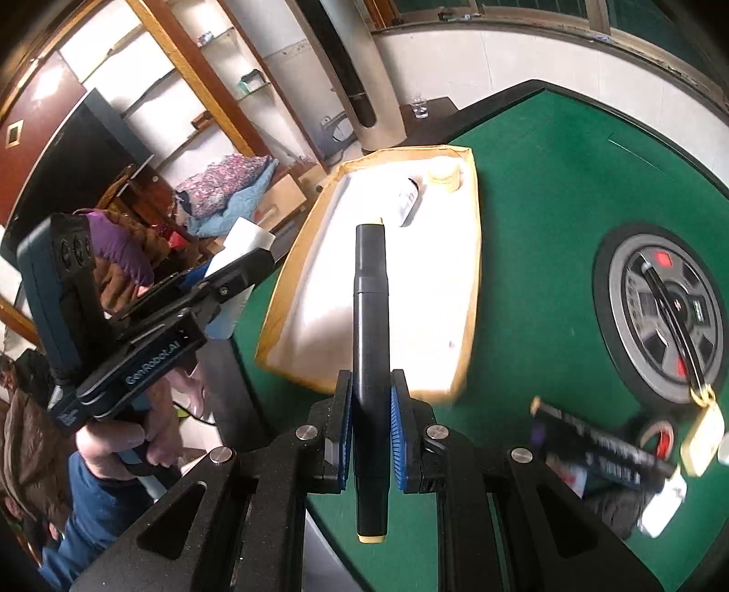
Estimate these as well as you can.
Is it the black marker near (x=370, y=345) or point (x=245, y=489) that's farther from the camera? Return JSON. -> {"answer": "black marker near (x=370, y=345)"}
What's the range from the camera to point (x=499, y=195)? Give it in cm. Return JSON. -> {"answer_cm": 26.7}
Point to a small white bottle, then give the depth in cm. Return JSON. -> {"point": [407, 200], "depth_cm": 26.3}
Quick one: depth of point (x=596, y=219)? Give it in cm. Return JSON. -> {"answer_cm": 20.9}
